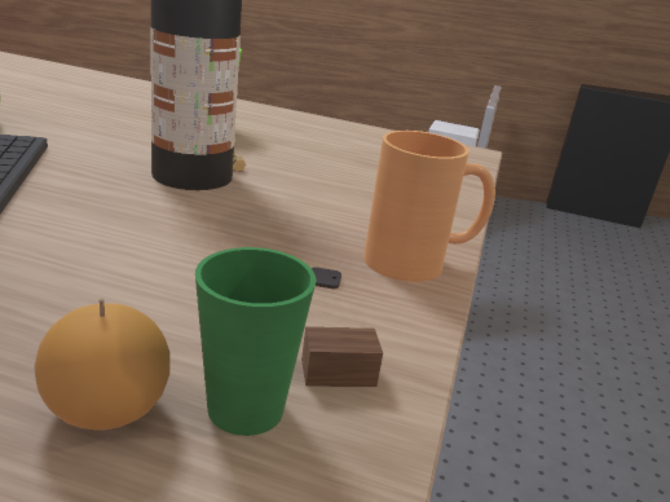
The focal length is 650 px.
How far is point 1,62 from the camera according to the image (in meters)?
1.07

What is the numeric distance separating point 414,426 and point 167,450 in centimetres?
14.8

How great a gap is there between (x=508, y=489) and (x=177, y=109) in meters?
1.30

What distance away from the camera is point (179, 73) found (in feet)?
2.08

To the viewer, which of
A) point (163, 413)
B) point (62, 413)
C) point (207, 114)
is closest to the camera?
point (62, 413)

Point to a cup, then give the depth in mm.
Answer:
[251,334], 333 mm

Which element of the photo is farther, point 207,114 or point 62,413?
point 207,114

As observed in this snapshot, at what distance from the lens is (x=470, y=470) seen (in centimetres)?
161.4

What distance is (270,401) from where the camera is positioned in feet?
1.20

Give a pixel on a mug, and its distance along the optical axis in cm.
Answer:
[419, 205], 53.4 cm

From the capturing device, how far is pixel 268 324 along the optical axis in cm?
33.1

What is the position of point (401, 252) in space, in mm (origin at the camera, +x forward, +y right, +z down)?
(555, 57, 2)

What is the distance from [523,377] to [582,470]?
38.1cm

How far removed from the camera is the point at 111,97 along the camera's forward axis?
37.92 inches

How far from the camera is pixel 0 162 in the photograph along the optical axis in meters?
0.65

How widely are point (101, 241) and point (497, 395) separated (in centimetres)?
156.1

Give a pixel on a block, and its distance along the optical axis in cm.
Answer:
(340, 357), 41.4 cm

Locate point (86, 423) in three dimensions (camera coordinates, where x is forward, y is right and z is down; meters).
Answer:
(0.339, -0.130, 0.091)

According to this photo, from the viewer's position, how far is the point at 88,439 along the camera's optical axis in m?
0.36
